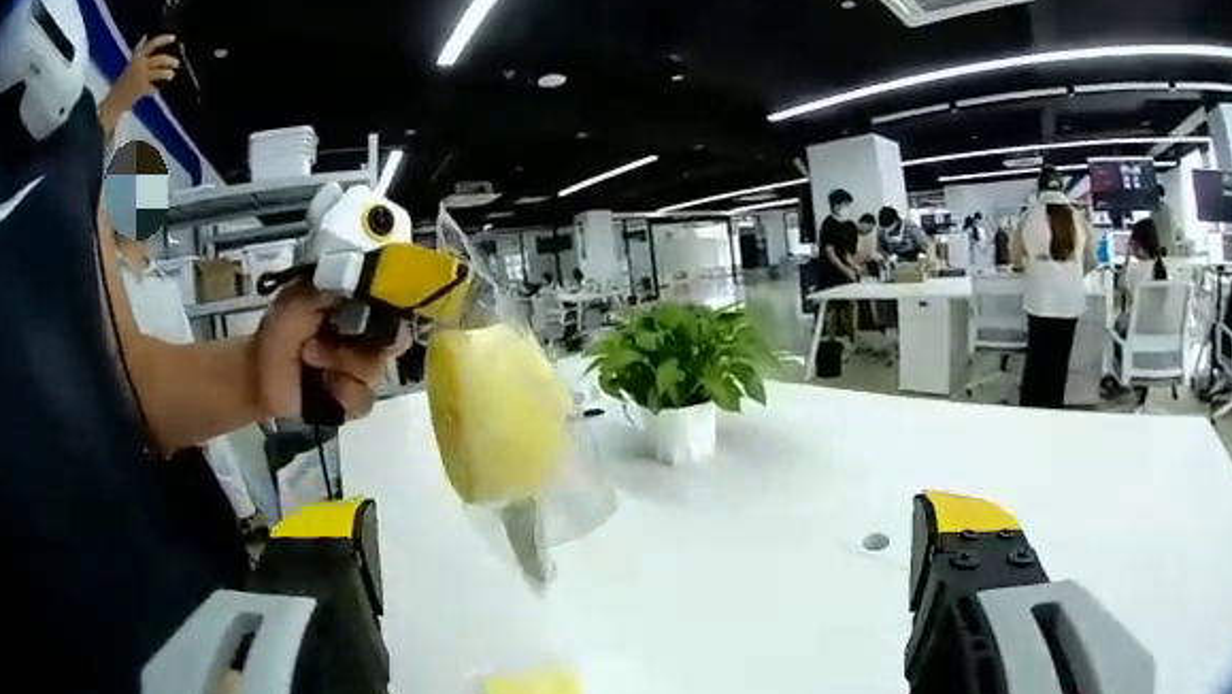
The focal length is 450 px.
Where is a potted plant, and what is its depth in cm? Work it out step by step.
Pixel: (681, 362)
Opposite edges: (640, 409), (748, 319)
Apparent size = √((748 - 640)² + (409 - 319)²) = 141 px
Real size ≈ 26.8 cm
Depth = focal length × real size / apparent size = 450 × 26.8 / 141 = 85.5 cm
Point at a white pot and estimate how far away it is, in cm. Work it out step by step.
Pixel: (681, 433)
Opposite edges: (647, 438), (715, 431)
Apparent size = √((715 - 647)² + (438 - 431)²) = 68 px
Real size ≈ 13.5 cm
Depth = focal length × real size / apparent size = 450 × 13.5 / 68 = 89.3 cm
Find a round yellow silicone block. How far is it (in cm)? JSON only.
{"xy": [498, 399], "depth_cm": 14.5}
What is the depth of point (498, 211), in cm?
598.7
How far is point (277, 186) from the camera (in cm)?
157.3
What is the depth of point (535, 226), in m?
6.114
